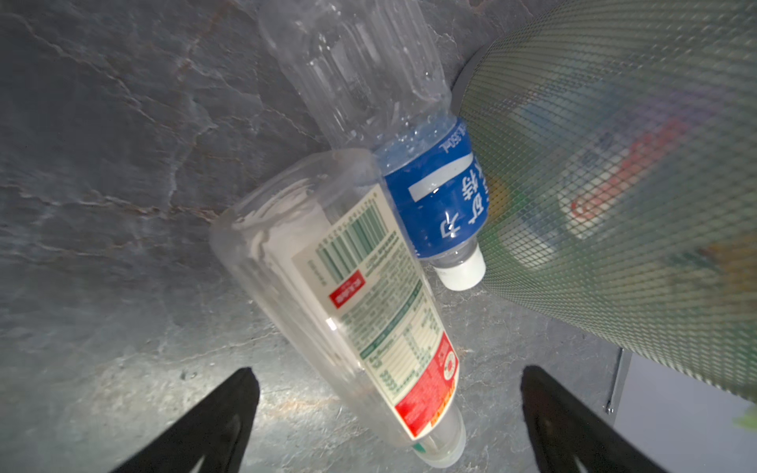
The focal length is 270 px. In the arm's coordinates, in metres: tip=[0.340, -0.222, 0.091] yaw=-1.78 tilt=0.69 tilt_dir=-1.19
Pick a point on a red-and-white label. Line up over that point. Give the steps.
Red-and-white label: pixel (369, 306)
Going straight down, the gripper lands at: (371, 373)
Offset right in the image ≈ -0.004 m
Offset up in the image ≈ 0.027 m
Image right, in the arm's axes = (cos(yaw), sin(yaw)) = (cos(-1.78), sin(-1.78)) = (-0.208, -0.978)
Image up, in the arm's axes = (-sin(yaw), cos(yaw)) = (0.978, -0.208)
Move = offset right · image right + offset up · image up = -0.004 · (-0.208, -0.978) + 0.027 · (0.978, -0.208) = (0.027, -0.002) m
New position = tip + move = (0.340, -0.222) + (0.027, -0.002) = (0.367, -0.224) m
Length of the move = √(0.027² + (-0.002)²) = 0.027 m
Lined up already (within 0.02 m)? 0.027 ≥ 0.02, so no
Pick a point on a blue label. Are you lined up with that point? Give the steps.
Blue label: pixel (434, 196)
Going straight down, the gripper lands at: (371, 373)
Offset right in the image ≈ 0.036 m
Offset up in the image ≈ 0.063 m
Image right, in the arm's axes = (cos(yaw), sin(yaw)) = (cos(-1.78), sin(-1.78)) = (-0.208, -0.978)
Image up, in the arm's axes = (-sin(yaw), cos(yaw)) = (0.978, -0.208)
Move = offset right · image right + offset up · image up = 0.036 · (-0.208, -0.978) + 0.063 · (0.978, -0.208) = (0.054, -0.048) m
New position = tip + move = (0.340, -0.222) + (0.054, -0.048) = (0.394, -0.270) m
Length of the move = √(0.054² + (-0.048)²) = 0.072 m
Lined up (within 0.02 m)? 0.072 ≥ 0.02, so no
